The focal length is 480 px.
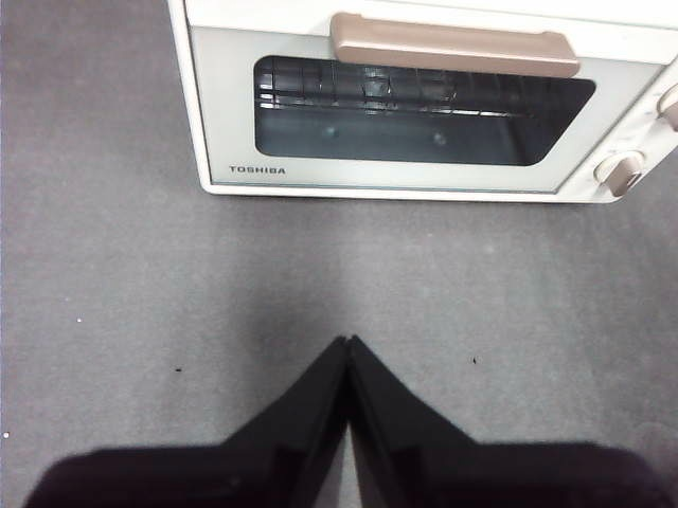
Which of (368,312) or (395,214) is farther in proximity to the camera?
(395,214)

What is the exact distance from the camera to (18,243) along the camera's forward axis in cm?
36.2

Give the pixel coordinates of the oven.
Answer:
[424, 107]

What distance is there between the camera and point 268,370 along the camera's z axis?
0.343m

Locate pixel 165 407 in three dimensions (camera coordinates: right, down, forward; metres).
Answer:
(-0.120, 0.102, 0.320)

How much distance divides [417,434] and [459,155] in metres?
0.317

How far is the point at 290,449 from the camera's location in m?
0.070

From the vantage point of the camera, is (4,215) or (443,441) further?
(4,215)

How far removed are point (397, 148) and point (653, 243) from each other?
27.8cm

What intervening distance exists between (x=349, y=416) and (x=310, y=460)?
0.134ft

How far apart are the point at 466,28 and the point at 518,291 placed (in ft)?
0.746

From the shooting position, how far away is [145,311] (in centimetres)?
35.1

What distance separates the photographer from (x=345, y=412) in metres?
0.115

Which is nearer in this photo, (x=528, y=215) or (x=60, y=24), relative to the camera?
(x=528, y=215)

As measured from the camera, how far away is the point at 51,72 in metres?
0.450

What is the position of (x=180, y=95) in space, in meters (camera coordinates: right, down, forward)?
(-0.158, -0.151, 0.459)

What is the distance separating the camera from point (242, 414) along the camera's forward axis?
32.5 centimetres

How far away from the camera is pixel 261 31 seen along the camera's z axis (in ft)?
0.857
